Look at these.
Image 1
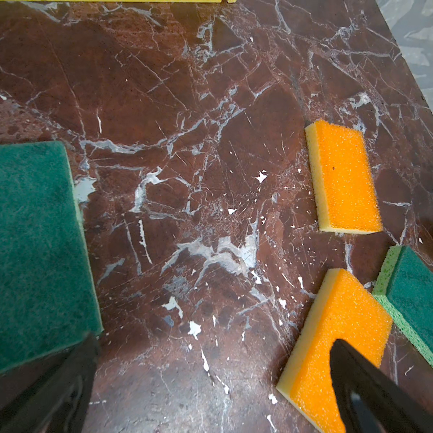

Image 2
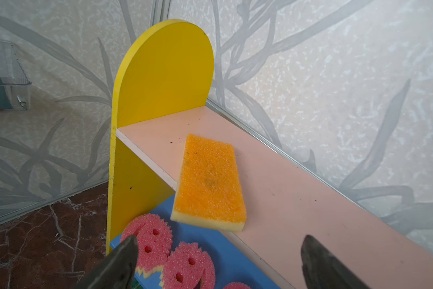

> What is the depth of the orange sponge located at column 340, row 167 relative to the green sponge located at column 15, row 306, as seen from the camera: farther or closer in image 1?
farther
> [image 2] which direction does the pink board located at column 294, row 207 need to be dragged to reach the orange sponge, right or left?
left
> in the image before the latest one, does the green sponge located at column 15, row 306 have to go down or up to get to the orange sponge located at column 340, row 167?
up
